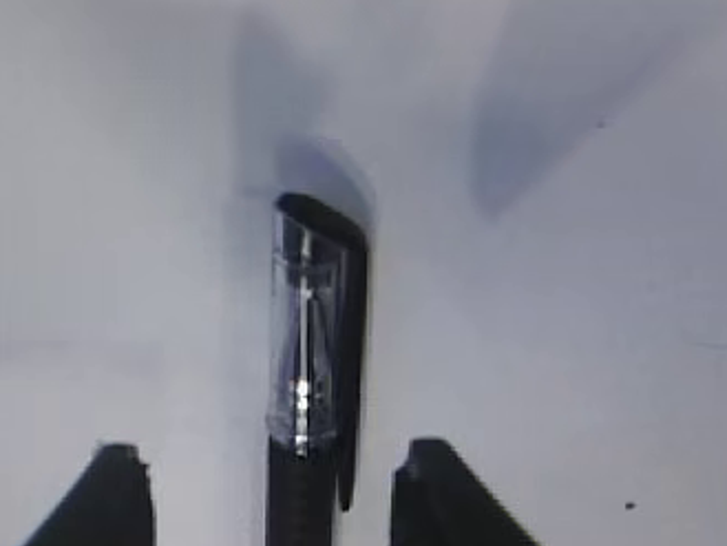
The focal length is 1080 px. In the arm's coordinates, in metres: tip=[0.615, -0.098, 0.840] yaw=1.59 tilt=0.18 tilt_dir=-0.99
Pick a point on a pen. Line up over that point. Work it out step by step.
Pen: at (310, 399)
Where the gripper would land: (296, 315)
Offset right in the image ≈ 0.002 m
Offset up in the image ≈ -0.013 m
Image right, in the arm's axes = (cos(yaw), sin(yaw)) = (cos(1.59), sin(1.59)) = (-0.019, 1.000)
Image up, in the arm's axes = (-sin(yaw), cos(yaw)) = (-1.000, -0.019)
Move = offset right × image right + offset up × image up = 0.002 × (-0.019, 1.000) + (-0.013) × (-1.000, -0.019) = (0.013, 0.002) m
New position = tip + move = (0.615, -0.098) + (0.013, 0.002) = (0.628, -0.096) m
Distance to move = √(0.013² + 0.002²) = 0.013 m
Lined up before the move (within 0.02 m)? 0.013 < 0.02, so yes
